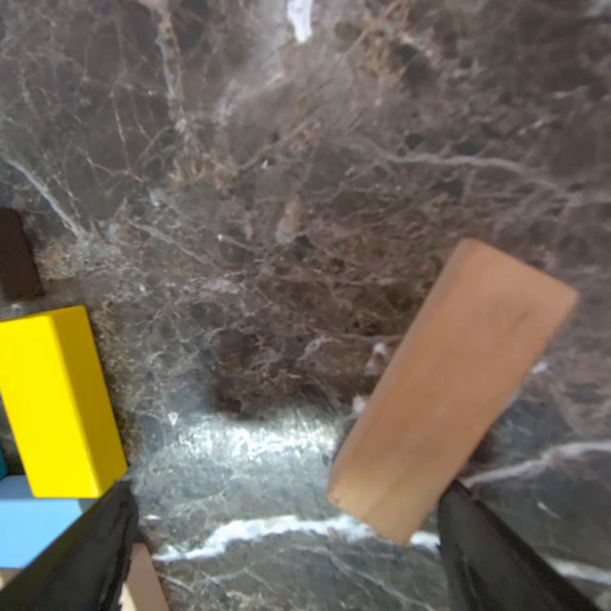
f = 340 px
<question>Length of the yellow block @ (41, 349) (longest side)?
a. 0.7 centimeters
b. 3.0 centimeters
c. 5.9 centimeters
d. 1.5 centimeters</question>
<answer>c</answer>
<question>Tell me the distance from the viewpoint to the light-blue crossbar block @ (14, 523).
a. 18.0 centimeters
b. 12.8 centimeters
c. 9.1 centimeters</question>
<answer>b</answer>
